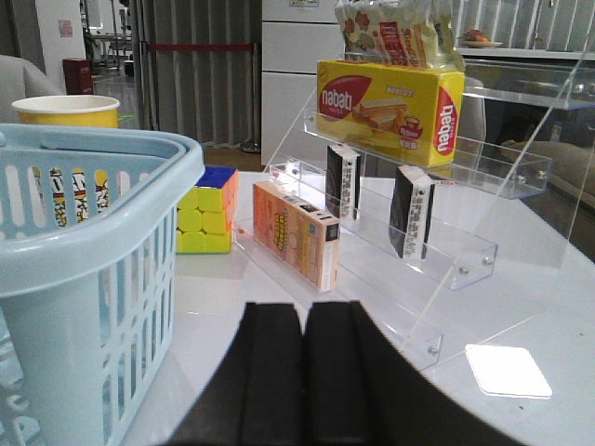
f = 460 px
Q: What's the length of the vector from the surface at (275, 286) to the surface at (204, 320) (centimetres)? No need to be exact.
A: 10
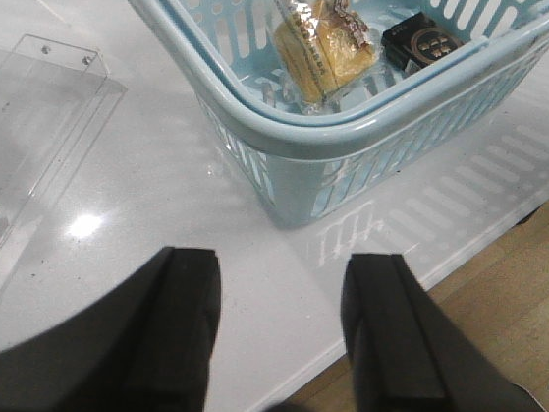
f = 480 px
Q: What's the length of the vector from the bread near (319, 46) to the basket near (256, 131) (centimetres)? No need to be exact.
A: 21
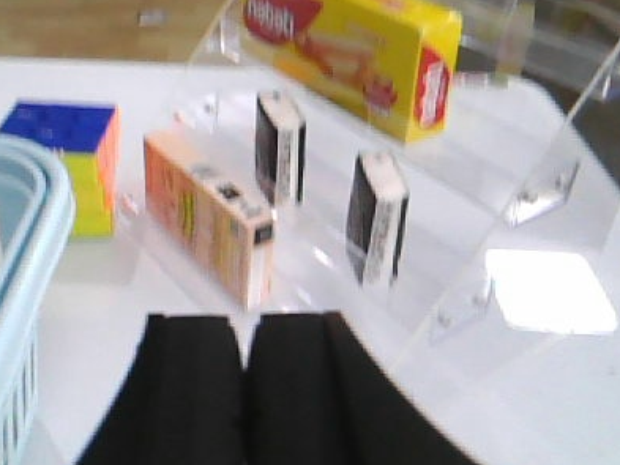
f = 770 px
Q: What's the length of the vector from the surface at (376, 265) to the yellow nabati box near (349, 38) (centimetres)? No need to be exact.
A: 15
